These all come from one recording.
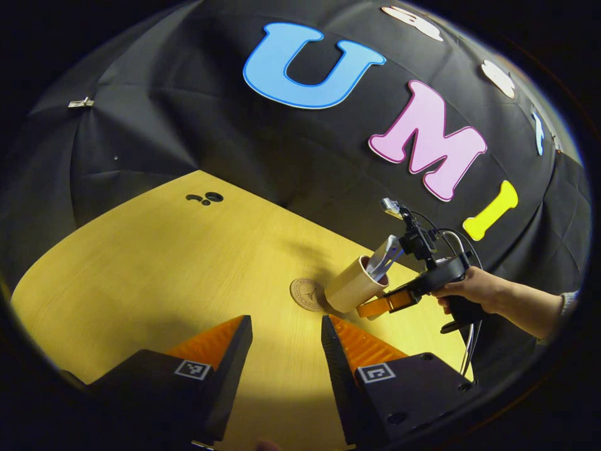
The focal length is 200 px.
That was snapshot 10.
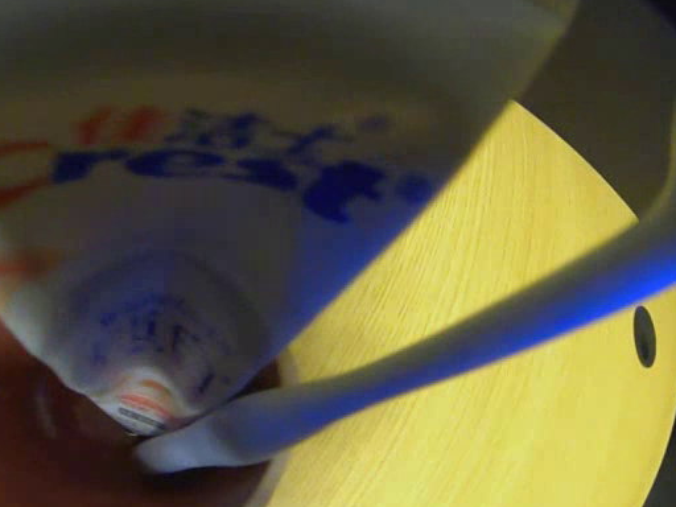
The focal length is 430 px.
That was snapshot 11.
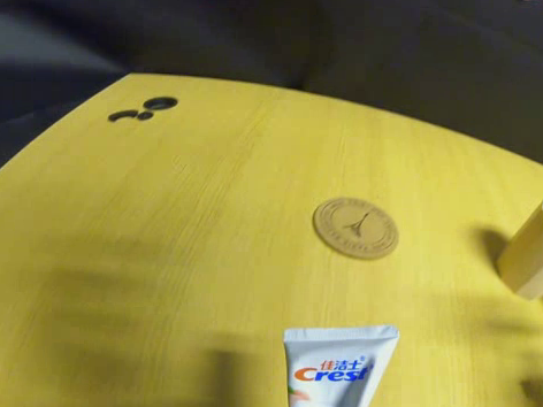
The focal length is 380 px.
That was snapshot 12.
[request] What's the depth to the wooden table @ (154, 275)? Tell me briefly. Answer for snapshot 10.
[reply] 0.247 m or so.
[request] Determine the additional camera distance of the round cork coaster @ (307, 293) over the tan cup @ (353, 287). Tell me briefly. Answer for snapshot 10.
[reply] by 0.059 m
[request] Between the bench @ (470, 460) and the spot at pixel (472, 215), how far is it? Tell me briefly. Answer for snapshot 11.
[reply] Estimated: 0.138 m.
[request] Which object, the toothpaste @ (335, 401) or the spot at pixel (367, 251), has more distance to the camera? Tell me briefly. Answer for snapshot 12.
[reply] It would be the spot at pixel (367, 251).
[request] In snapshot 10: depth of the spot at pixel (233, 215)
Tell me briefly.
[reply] It's 0.493 m away.
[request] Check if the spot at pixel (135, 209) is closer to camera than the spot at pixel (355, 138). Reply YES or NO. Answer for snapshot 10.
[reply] YES
